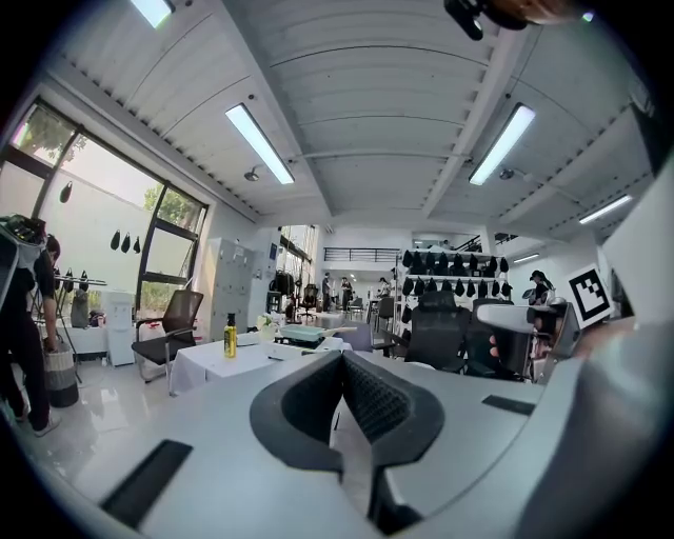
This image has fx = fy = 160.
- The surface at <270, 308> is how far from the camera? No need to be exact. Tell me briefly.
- About 4.2 m from the camera.
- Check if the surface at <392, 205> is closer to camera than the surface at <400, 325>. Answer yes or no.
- no
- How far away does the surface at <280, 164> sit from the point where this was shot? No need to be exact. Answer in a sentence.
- It's about 1.6 m away.
